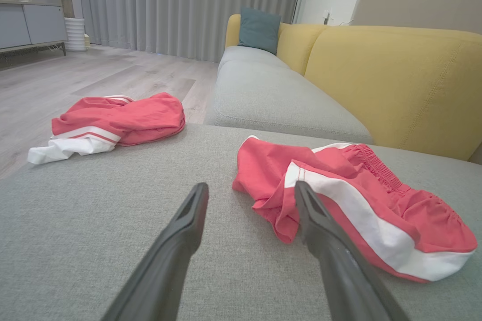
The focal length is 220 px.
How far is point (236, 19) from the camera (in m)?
2.486
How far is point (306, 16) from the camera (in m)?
2.624
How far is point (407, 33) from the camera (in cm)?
72.4
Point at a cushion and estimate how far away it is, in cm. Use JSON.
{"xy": [66, 224], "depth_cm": 21.4}
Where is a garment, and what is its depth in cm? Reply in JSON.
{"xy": [412, 236], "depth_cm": 20.0}
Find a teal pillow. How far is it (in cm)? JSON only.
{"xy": [259, 23], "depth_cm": 244.2}
